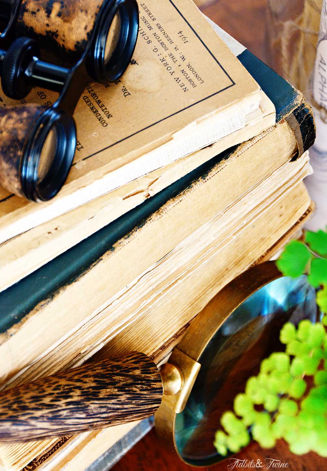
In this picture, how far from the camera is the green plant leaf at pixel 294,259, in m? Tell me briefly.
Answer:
Its depth is about 0.242 m.
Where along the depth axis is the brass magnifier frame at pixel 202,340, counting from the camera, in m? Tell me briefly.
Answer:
Around 0.311 m.
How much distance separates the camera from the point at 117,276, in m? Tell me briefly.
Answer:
That's 0.287 m.
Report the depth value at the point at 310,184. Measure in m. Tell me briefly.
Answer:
Close to 0.383 m.
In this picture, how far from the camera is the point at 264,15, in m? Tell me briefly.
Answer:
Close to 0.368 m.
